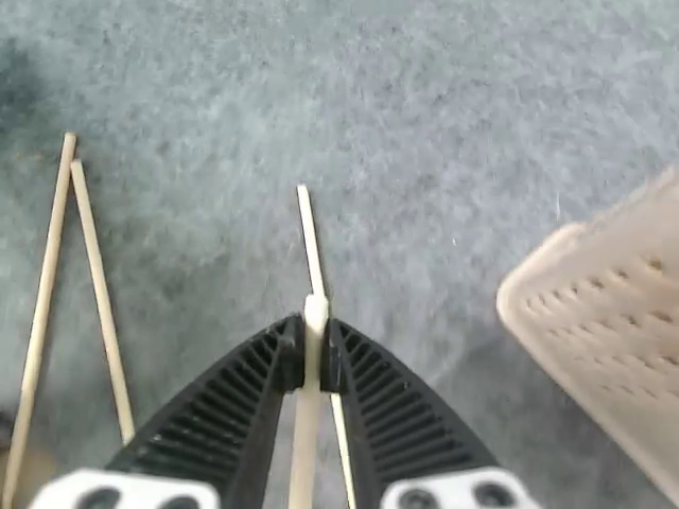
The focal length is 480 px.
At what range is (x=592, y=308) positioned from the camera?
0.173 m

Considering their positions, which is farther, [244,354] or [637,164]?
[637,164]

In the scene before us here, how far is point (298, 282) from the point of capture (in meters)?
0.258

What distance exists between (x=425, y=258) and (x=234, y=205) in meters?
0.109

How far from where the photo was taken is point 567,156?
10.59 inches

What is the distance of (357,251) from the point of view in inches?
10.25

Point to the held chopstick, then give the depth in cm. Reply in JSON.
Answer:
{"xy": [315, 319], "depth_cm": 13.6}

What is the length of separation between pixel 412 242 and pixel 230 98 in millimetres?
136

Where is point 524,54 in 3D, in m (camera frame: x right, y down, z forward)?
(0.112, -0.115, 0.285)

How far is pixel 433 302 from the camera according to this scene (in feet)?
0.827

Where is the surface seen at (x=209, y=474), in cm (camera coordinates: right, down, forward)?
(-2.1, 3.7, 8.0)

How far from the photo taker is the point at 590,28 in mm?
289

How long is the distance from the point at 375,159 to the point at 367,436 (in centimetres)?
20.2

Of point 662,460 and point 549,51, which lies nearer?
point 662,460

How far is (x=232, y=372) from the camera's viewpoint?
0.104 m

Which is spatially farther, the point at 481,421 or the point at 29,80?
the point at 29,80

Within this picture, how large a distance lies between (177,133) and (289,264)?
0.103 m

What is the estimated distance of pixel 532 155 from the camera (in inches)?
10.63
